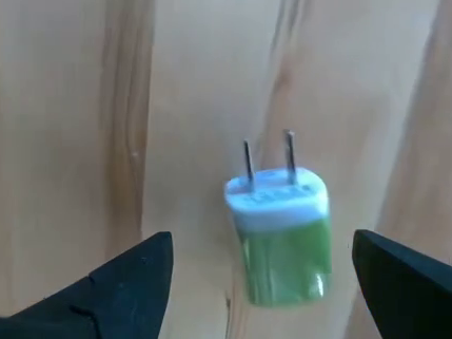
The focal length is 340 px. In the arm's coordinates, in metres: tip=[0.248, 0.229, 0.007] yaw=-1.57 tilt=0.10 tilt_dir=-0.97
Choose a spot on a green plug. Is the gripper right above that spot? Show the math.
Green plug: at (278, 237)
Spot straight below the gripper: (270, 243)
Error right in the picture ~ 0.000 m
Error up in the picture ~ 0.008 m
Picture right, in the arm's axes = (cos(yaw), sin(yaw)) = (cos(-1.57), sin(-1.57)) = (0.001, -1.000)
Picture up, in the arm's axes = (-sin(yaw), cos(yaw)) = (1.000, 0.001)
Move = error right * picture right + error up * picture up = 0.000 * (0.001, -1.000) + 0.008 * (1.000, 0.001) = (0.008, 0.000) m
Target = tip + move = (0.248, 0.229) + (0.008, 0.000) = (0.256, 0.229) m
Distance to move = sqrt(0.008**2 + 0.000**2) = 0.008 m
Lined up (within 0.02 m)? 0.008 < 0.02, so yes
